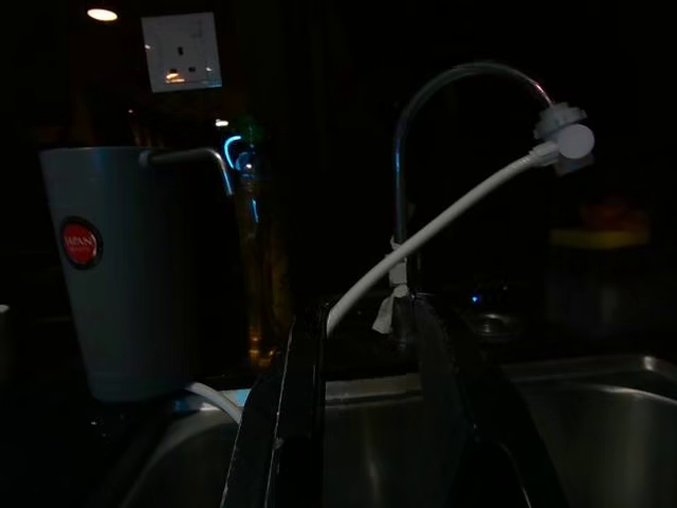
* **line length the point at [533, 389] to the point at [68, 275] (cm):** 48.0
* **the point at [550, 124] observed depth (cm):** 37.6
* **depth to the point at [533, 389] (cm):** 46.0
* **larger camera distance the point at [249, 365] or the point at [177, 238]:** point at [249, 365]
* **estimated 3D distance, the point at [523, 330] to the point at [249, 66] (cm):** 45.4
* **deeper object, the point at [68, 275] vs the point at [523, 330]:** point at [523, 330]
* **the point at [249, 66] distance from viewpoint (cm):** 48.3
